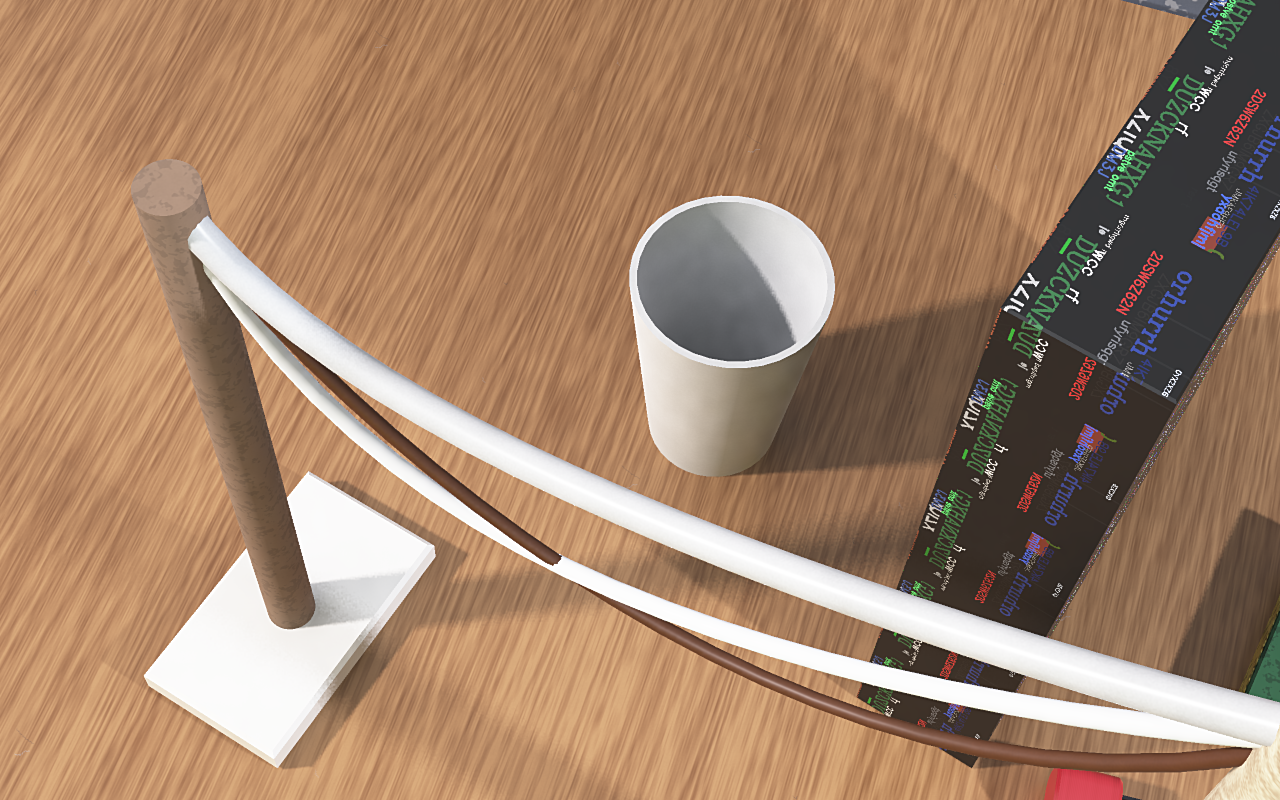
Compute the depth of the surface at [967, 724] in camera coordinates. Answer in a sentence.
The camera is 75.6 cm from the surface at [967, 724].

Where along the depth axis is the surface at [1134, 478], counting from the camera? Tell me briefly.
About 56.3 cm.

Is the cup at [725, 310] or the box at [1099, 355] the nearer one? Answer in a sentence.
It's the box.

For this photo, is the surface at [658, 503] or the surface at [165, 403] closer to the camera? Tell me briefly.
Should be the surface at [658, 503].

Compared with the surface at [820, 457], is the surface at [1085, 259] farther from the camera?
no

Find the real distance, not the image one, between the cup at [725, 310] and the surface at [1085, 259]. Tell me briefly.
Estimated: 30.5 cm.

